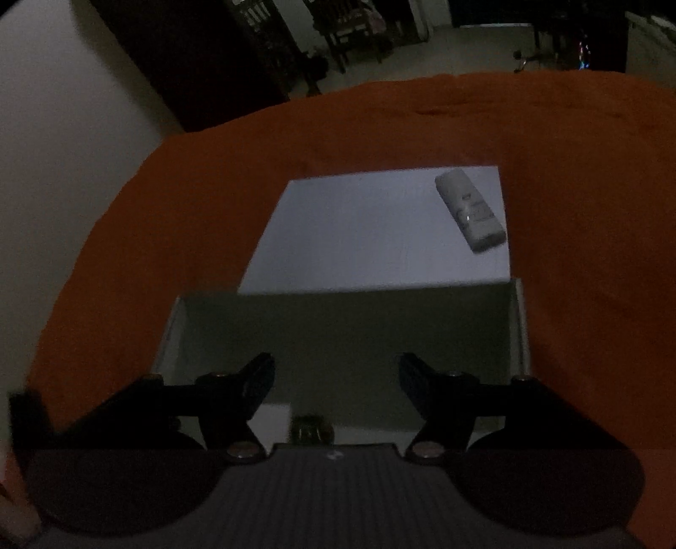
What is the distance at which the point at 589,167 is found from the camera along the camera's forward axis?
0.40 metres

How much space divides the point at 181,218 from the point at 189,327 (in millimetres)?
464

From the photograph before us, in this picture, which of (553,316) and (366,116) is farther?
(366,116)

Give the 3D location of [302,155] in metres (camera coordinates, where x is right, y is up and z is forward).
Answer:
(-0.093, 0.310, 0.681)

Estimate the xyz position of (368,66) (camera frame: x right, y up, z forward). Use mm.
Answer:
(203, 1763, 2041)

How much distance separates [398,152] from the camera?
58.0cm

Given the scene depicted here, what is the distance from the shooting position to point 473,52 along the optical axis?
163.8cm

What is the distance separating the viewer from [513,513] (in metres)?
0.04

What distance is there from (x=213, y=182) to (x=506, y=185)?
677mm

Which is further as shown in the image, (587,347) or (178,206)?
(178,206)

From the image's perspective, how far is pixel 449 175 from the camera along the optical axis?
1.335 ft

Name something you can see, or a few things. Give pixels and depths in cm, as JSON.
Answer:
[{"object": "white remote control", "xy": [470, 210], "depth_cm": 36.8}, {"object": "dark bottle", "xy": [311, 429], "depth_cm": 31.2}, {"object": "flat white lid", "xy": [359, 237], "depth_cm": 44.1}]

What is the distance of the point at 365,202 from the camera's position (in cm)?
47.0

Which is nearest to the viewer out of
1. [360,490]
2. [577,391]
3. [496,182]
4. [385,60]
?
[360,490]

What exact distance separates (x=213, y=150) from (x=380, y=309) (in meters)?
0.83

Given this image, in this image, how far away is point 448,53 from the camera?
175.5 cm

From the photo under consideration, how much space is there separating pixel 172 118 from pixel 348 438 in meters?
1.81

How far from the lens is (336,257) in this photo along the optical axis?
1.426ft
